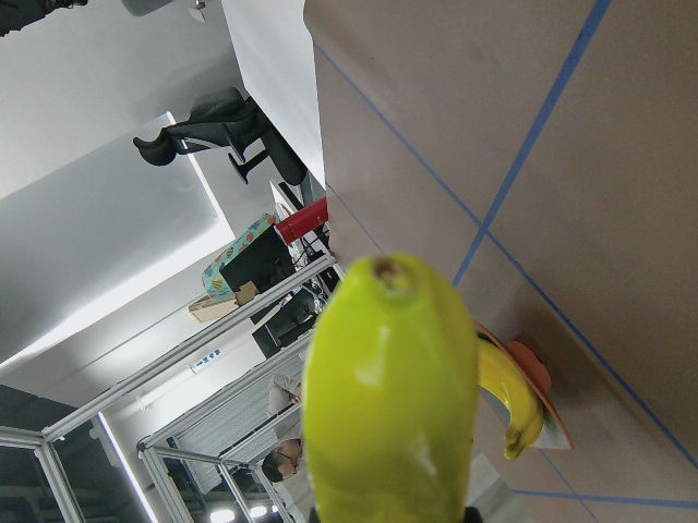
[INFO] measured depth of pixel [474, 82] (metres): 0.502
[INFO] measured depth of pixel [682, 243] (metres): 0.394
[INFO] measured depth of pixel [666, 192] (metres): 0.380
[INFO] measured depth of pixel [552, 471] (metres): 0.930
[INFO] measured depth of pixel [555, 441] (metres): 0.684
